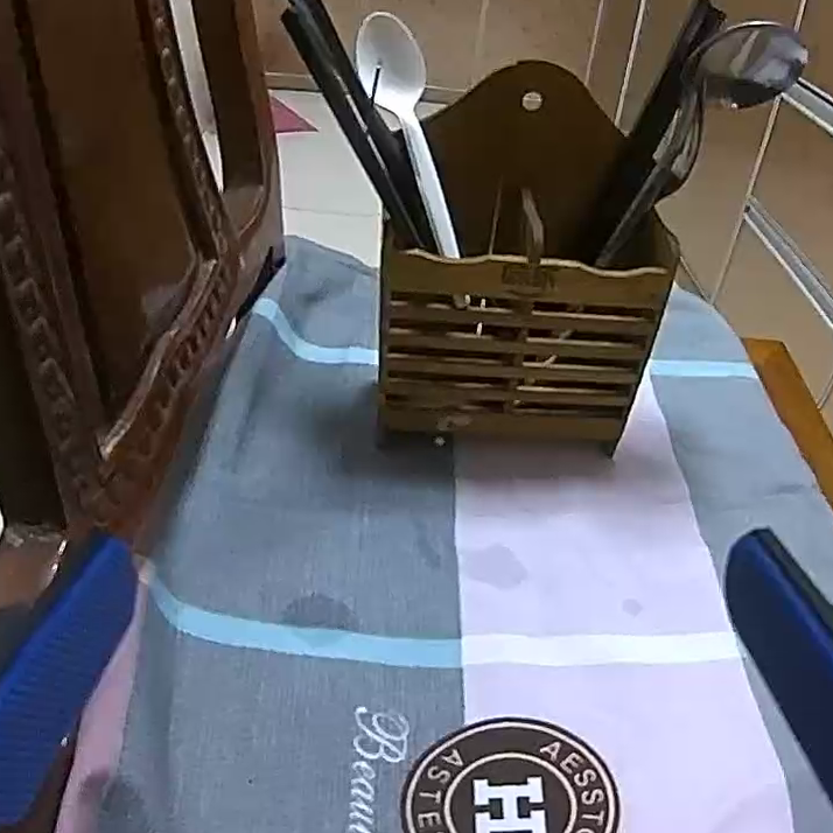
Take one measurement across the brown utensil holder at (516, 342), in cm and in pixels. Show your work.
True size ≈ 20.2 cm
Opposite edges: (515, 438), (546, 63)
Apparent size = √((546 − 515)² + (438 − 63)²) = 376 px
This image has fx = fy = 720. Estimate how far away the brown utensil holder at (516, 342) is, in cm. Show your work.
Depth = focal length × true size ÷ apparent size = 720 × 20.2 ÷ 376 = 38.7 cm
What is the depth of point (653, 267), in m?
0.34
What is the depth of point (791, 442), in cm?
41.0
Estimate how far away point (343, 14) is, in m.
2.14
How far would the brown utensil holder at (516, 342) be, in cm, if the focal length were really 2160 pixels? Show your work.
Depth = focal length × true size ÷ apparent size = 2160 × 20.2 ÷ 376 = 116.0 cm
